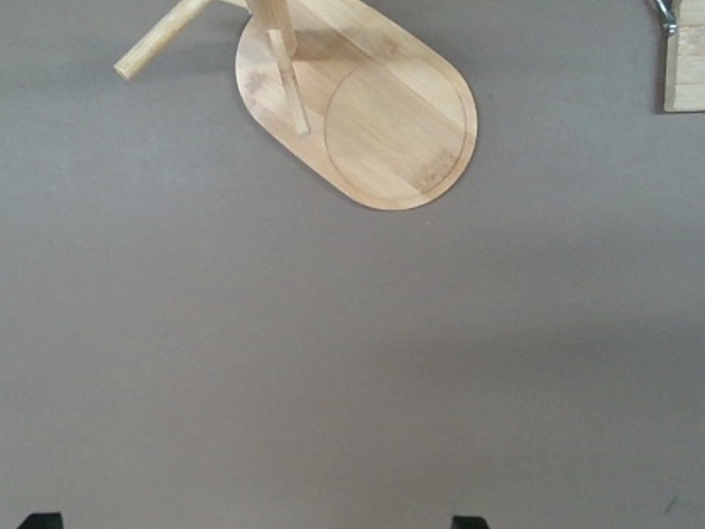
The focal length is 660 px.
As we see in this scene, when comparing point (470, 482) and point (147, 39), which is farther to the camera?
point (470, 482)

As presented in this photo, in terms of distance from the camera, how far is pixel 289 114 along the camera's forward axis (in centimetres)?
56.1

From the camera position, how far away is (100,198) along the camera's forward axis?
56.9cm

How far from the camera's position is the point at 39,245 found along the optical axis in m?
0.571

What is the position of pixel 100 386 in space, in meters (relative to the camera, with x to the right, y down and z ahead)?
(-0.235, 0.113, 0.588)

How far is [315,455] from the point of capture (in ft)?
1.985

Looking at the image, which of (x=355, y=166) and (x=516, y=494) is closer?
(x=355, y=166)

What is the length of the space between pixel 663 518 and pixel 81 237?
1.968 feet

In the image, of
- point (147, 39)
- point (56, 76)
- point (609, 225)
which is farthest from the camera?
point (609, 225)

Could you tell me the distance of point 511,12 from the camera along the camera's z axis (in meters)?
0.568

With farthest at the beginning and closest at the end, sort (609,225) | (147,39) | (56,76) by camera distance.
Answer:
(609,225), (56,76), (147,39)

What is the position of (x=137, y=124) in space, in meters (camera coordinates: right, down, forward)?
(-0.187, -0.122, 0.563)

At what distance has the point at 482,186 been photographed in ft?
1.913

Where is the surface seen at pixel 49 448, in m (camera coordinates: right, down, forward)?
(-0.289, 0.176, 0.593)

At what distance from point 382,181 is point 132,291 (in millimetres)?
243

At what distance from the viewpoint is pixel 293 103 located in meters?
0.531

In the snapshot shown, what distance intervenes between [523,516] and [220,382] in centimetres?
31.3

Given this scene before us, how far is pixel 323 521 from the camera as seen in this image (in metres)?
0.613

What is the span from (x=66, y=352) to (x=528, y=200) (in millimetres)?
437

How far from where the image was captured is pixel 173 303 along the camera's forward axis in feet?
1.911

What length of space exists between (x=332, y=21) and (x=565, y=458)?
44.2 cm

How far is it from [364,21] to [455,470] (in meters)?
0.407
